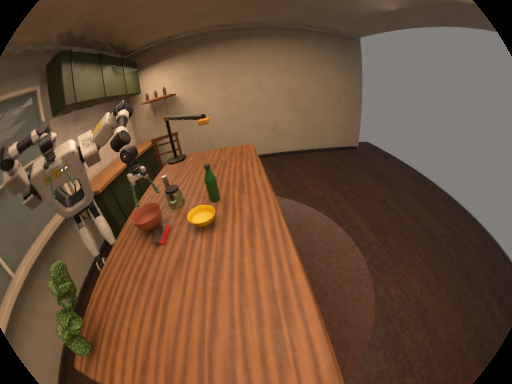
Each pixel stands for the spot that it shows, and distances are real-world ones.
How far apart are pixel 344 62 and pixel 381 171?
2.497 m

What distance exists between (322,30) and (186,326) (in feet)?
14.410

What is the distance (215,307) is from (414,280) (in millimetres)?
1808

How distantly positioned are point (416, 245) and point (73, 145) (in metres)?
3.197

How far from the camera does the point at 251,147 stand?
1.720 metres

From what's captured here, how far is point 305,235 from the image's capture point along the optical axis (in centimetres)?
176.6

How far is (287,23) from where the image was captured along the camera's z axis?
2.153 metres

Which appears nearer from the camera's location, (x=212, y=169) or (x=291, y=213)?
(x=212, y=169)

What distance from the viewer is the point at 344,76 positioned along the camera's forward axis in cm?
292.5

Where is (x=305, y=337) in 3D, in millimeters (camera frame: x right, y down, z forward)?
(140, 411, 359)

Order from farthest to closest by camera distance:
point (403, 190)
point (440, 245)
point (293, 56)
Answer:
1. point (293, 56)
2. point (403, 190)
3. point (440, 245)

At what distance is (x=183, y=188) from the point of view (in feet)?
3.738

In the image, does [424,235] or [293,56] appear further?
[293,56]

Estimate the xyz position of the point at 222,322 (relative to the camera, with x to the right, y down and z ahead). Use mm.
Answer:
(-102, 397, 421)

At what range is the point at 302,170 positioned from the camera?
3052 millimetres

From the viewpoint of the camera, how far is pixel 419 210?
176.7 cm

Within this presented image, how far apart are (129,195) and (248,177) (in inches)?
77.03

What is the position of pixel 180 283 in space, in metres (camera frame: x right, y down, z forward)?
(-0.279, 0.338, 0.542)

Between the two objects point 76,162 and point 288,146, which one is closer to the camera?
point 76,162

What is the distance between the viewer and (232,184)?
1.119 m

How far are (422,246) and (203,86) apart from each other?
4.216 meters

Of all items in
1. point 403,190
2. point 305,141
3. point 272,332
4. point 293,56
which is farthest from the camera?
point 305,141

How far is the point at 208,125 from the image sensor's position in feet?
10.592
